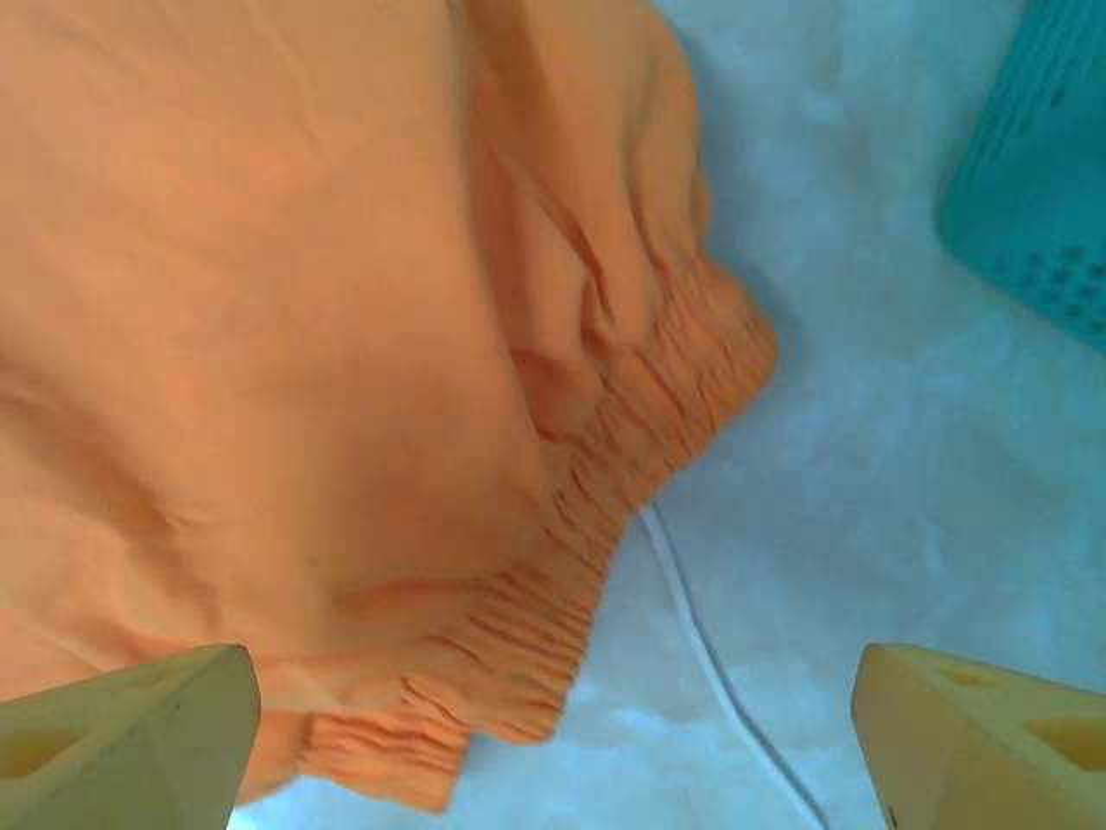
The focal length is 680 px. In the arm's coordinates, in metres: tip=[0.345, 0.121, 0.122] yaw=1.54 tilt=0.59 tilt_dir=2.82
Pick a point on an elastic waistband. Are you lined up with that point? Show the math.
Elastic waistband: at (605, 536)
Where the gripper would land: (482, 584)
Offset right in the picture ≈ 0.032 m
Offset up in the picture ≈ 0.015 m
Picture right, in the arm's axes = (cos(yaw), sin(yaw)) = (cos(1.54), sin(1.54)) = (0.031, 1.000)
Picture up, in the arm's axes = (-sin(yaw), cos(yaw)) = (-1.000, 0.031)
Move = offset right · picture right + offset up · picture up = 0.032 · (0.031, 1.000) + 0.015 · (-1.000, 0.031) = (-0.014, 0.032) m
New position = tip + move = (0.345, 0.121) + (-0.014, 0.032) = (0.331, 0.153) m
Distance to move = √((-0.014)² + 0.032²) = 0.035 m
Lined up (within 0.02 m)? 0.035 ≥ 0.02, so no
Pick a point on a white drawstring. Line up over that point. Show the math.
White drawstring: at (700, 651)
Where the gripper would land: (482, 584)
Offset right in the picture ≈ 0.069 m
Offset up in the picture ≈ -0.023 m
Picture right, in the arm's axes = (cos(yaw), sin(yaw)) = (cos(1.54), sin(1.54)) = (0.031, 1.000)
Picture up, in the arm's axes = (-sin(yaw), cos(yaw)) = (-1.000, 0.031)
Move = offset right · picture right + offset up · picture up = 0.069 · (0.031, 1.000) + (-0.023) · (-1.000, 0.031) = (0.025, 0.068) m
New position = tip + move = (0.345, 0.121) + (0.025, 0.068) = (0.370, 0.189) m
Distance to move = √(0.025² + 0.068²) = 0.072 m
Lined up to begin with (within 0.02 m)? 0.072 ≥ 0.02, so no
